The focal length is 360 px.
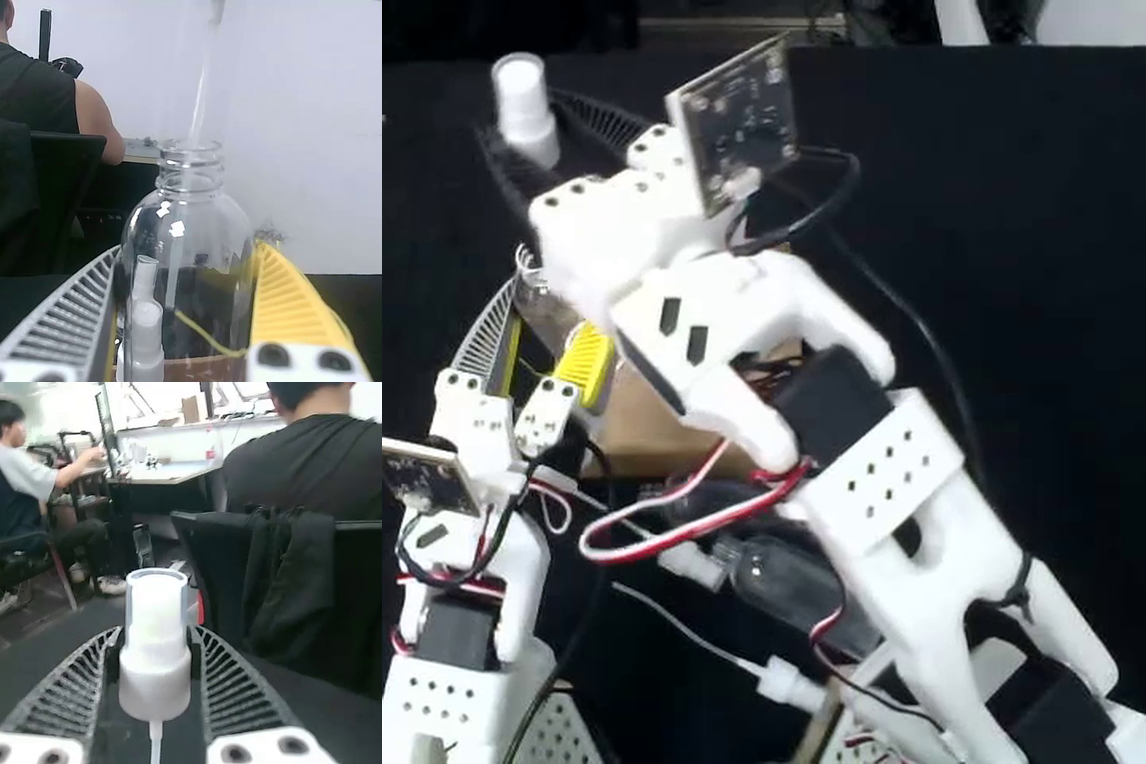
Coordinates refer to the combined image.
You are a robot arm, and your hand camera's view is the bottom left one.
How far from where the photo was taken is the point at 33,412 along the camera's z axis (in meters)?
2.566

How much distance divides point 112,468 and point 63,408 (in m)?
1.017

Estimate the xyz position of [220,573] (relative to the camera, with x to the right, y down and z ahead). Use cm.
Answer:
(5.6, 0.1, 70.1)

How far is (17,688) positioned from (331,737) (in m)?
0.409

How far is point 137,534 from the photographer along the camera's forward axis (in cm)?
211.6

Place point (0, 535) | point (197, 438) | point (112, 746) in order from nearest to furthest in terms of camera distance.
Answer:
point (112, 746), point (0, 535), point (197, 438)

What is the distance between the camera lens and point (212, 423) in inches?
85.45

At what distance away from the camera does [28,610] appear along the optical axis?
2001 millimetres

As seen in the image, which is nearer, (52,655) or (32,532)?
(52,655)

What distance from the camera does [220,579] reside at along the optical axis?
0.711 meters

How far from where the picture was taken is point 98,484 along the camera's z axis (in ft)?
6.716

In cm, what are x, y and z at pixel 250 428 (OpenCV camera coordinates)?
(33.5, -81.9, 206.5)

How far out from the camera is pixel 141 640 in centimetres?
11.6

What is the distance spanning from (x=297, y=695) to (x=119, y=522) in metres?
1.780

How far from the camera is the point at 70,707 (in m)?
0.087

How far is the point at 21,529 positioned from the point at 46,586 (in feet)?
1.937

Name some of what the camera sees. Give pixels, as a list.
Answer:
- jacket [289,590]
- dark chair [381,602]

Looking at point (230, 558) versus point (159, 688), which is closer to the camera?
point (159, 688)
